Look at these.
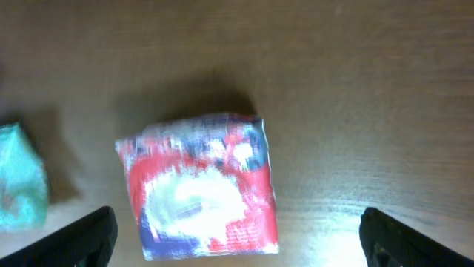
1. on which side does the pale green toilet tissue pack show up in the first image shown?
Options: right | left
left
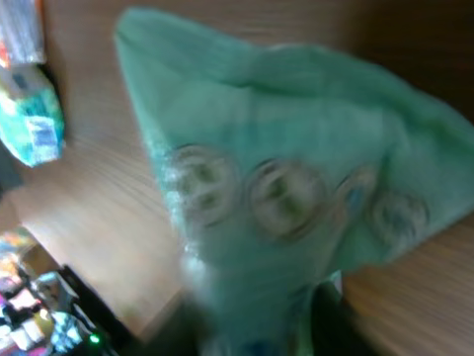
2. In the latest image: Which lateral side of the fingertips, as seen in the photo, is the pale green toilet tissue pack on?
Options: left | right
right
